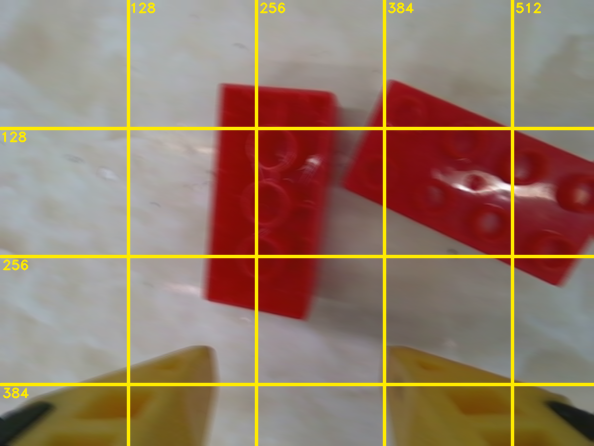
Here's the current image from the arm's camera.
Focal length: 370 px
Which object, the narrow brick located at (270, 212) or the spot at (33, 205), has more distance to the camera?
the spot at (33, 205)

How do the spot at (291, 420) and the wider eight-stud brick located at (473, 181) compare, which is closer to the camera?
the wider eight-stud brick located at (473, 181)

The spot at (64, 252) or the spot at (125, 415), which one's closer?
the spot at (125, 415)

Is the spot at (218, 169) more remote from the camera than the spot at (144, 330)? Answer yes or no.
no

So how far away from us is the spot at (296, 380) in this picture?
13.5 cm

